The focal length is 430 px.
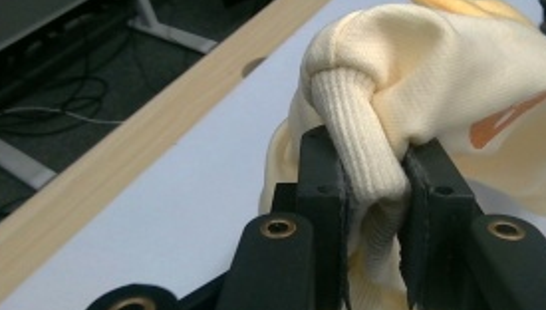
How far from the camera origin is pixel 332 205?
7.9 centimetres

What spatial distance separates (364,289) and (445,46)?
0.06 metres

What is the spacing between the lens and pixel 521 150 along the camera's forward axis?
0.515 feet

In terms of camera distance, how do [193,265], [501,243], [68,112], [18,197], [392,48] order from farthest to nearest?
[68,112]
[18,197]
[193,265]
[392,48]
[501,243]

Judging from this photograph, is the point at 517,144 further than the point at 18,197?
No

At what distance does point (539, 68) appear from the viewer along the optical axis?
111mm

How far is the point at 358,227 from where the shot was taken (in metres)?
0.09

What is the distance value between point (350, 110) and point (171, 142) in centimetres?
39.6

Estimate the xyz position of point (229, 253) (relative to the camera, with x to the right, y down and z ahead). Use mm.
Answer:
(-32, 75, 344)

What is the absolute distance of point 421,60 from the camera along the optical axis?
92 millimetres

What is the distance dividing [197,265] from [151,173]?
112mm

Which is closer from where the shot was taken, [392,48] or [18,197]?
[392,48]

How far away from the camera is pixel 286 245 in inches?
2.70

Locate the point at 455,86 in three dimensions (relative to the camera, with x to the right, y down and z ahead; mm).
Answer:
(41, -15, 91)

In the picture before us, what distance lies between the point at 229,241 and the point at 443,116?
27.8 centimetres

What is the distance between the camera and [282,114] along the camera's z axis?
0.43 metres

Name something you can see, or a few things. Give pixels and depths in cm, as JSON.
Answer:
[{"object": "garment", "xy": [483, 82], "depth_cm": 9.8}]

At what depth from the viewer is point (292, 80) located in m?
0.47
